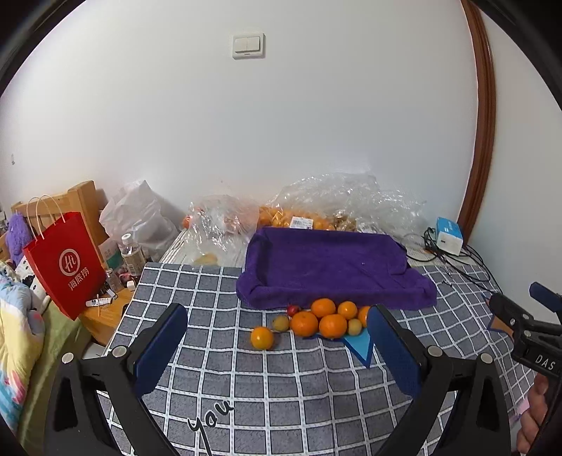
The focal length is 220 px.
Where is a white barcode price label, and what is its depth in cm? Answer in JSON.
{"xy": [297, 222], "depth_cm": 55.3}
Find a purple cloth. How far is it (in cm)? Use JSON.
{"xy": [291, 266], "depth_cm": 43.7}
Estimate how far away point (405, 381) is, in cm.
6.0
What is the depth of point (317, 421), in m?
0.189
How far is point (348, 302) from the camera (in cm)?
31.8
